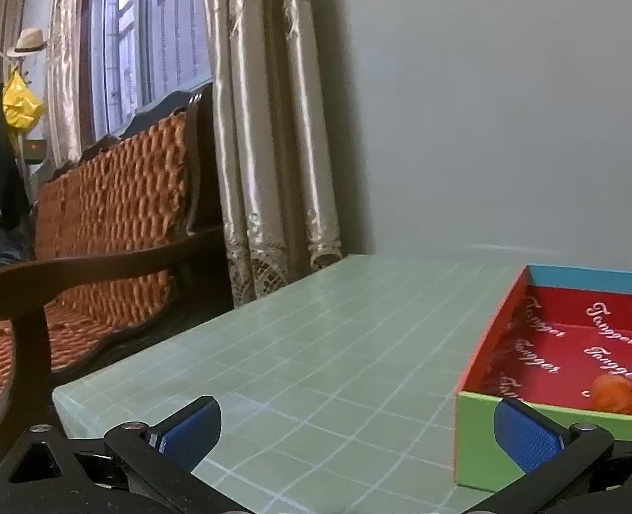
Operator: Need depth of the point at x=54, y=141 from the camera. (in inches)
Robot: 67.5 inches
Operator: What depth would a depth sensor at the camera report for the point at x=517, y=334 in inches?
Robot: 12.7 inches
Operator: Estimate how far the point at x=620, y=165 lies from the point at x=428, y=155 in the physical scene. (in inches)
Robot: 12.4 inches
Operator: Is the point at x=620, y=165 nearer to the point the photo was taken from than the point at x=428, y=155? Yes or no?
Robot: Yes
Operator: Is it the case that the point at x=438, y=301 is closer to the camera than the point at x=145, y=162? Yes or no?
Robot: Yes
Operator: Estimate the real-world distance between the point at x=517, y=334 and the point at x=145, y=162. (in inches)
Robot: 36.2 inches
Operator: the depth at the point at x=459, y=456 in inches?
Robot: 6.9 inches
